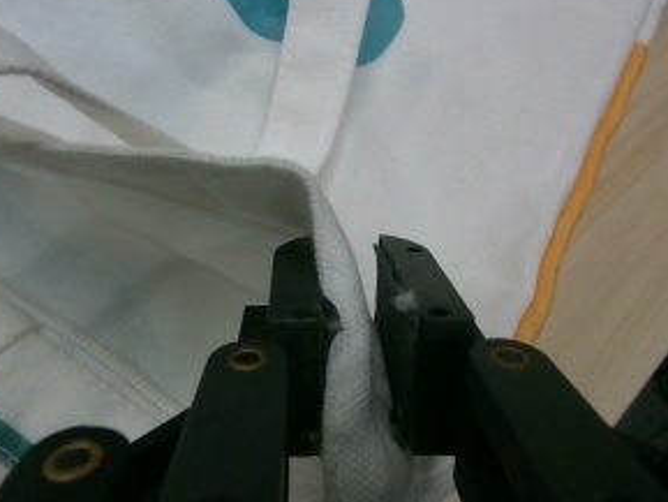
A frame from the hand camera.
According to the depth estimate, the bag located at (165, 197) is 11 centimeters from the camera.
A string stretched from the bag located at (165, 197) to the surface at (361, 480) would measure 7 centimeters.
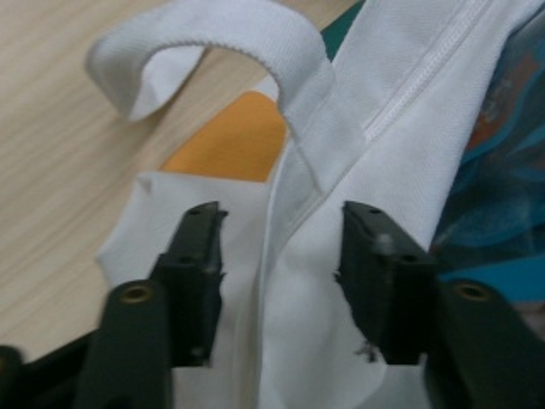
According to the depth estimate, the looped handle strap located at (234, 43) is 11 centimeters from the camera.
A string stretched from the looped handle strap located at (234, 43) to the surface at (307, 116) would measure 4 centimeters.
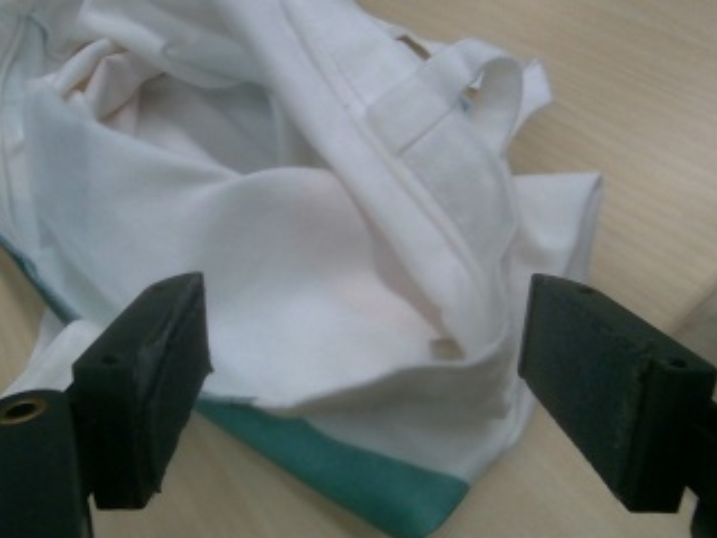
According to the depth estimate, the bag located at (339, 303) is 19 centimeters from the camera.
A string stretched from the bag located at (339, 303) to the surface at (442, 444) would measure 7 centimeters.
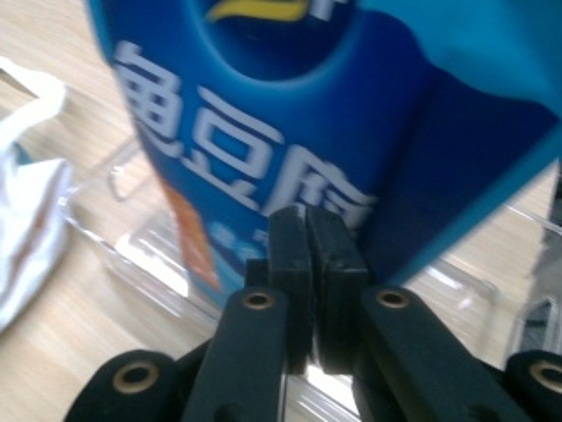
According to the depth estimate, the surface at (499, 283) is 29 centimeters from the camera.
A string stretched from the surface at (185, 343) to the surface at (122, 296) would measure 6 centimeters.
